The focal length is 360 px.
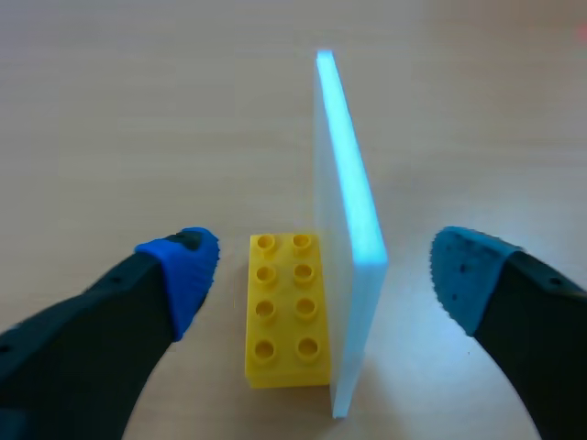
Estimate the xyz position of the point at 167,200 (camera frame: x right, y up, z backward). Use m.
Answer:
(-0.076, 0.016, -0.211)

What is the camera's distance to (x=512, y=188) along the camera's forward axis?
0.698 ft

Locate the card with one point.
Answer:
(348, 229)

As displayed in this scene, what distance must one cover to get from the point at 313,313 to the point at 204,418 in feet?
0.198

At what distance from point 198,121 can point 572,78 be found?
29.4 centimetres

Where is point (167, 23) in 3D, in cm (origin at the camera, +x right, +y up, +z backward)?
(-12.8, 20.2, -35.4)

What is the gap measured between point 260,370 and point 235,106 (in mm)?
199

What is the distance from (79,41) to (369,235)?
38.6 cm

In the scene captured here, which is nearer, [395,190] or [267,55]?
[395,190]

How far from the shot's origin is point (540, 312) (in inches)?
3.17

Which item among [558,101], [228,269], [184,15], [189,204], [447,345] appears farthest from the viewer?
[184,15]

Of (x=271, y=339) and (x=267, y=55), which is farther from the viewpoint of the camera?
(x=267, y=55)

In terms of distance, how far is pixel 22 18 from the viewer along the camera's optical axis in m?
0.365

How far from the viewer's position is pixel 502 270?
0.092 meters

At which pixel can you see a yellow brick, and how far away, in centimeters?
(286,307), 14.3 centimeters

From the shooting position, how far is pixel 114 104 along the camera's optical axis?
0.270 m

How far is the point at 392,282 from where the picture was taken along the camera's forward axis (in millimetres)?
176

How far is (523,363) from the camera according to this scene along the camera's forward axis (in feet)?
0.286

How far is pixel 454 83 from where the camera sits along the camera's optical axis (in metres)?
0.282
